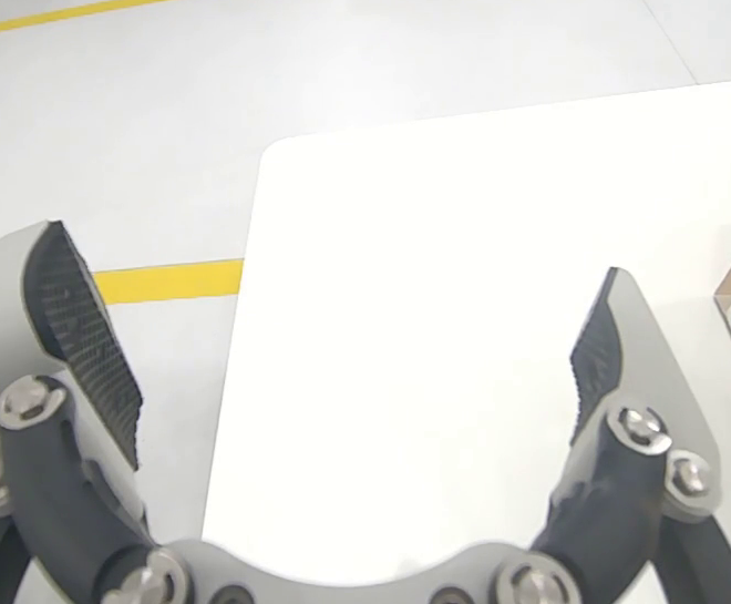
**Question:** I'm checking: the point at <543, 130> further than 0.3 m from the camera?
**Answer:** yes

**Question:** How distant is the point at <174, 139> from the point at <183, 60> (m)?
**Answer:** 0.43

**Question:** is the point at <194, 133> further away than 0.7 m from cam
**Answer:** yes

**Question:** Which is at less depth: the point at <454, 149> or the point at <174, 139>?
**Answer:** point at <454, 149>

**Question:** Say the depth of the point at <162, 75>. (Unit: m)
**Answer:** 1.76

**Question:** What is the direct line distance between the point at <162, 75> and the point at <194, 133> (m)?
**Answer:** 0.38

**Question:** Estimate the distance between the camera and the point at <218, 73>. (Unit: m)
**Answer:** 1.71

**Question:** What depth would a depth sensor at the camera report for the point at <183, 60> (m)?
**Answer:** 1.79

